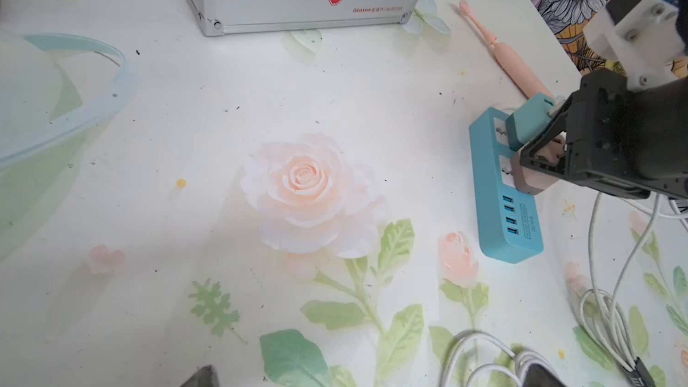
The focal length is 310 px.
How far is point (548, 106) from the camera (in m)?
0.314
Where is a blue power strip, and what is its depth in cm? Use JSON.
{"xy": [508, 227], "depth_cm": 28.7}
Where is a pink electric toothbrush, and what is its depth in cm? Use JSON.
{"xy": [508, 59], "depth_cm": 45.4}
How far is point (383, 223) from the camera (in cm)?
27.2
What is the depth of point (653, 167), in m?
0.200
